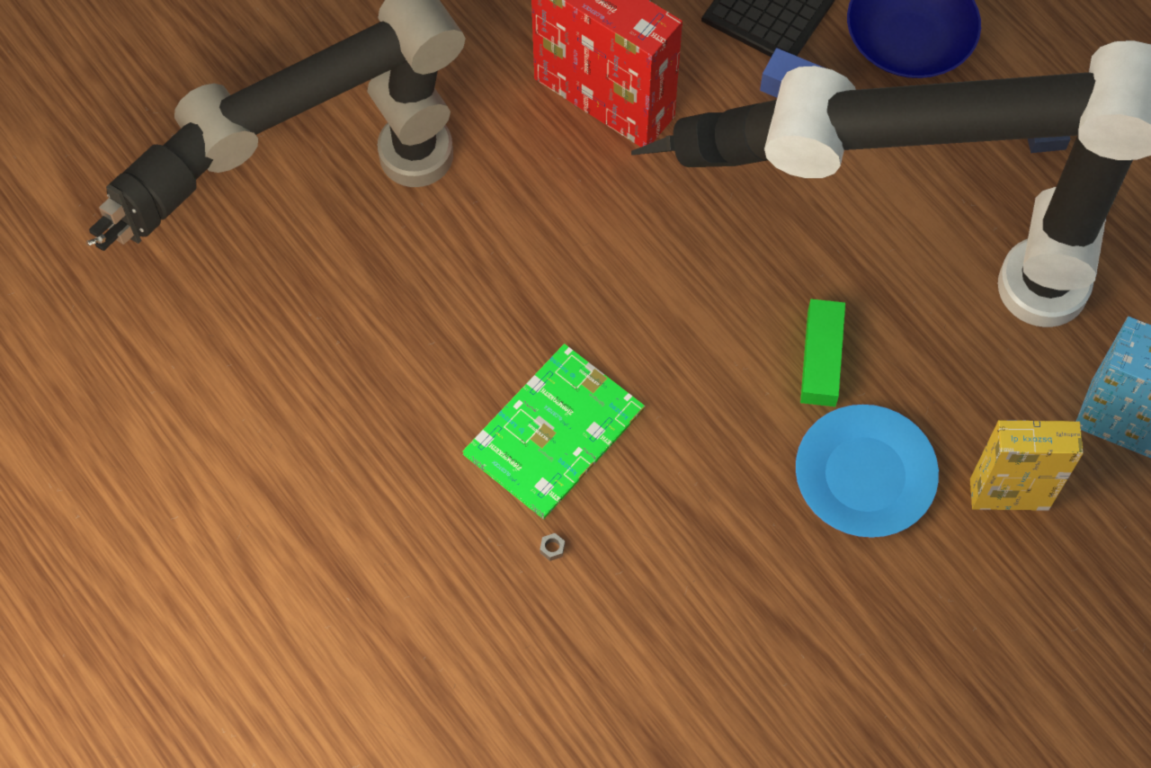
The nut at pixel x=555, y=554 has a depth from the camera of 2.3 m.
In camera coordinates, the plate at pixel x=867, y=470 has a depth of 2.3 m.
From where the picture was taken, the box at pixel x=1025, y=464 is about 2.2 m away.
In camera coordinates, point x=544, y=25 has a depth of 2.4 m.
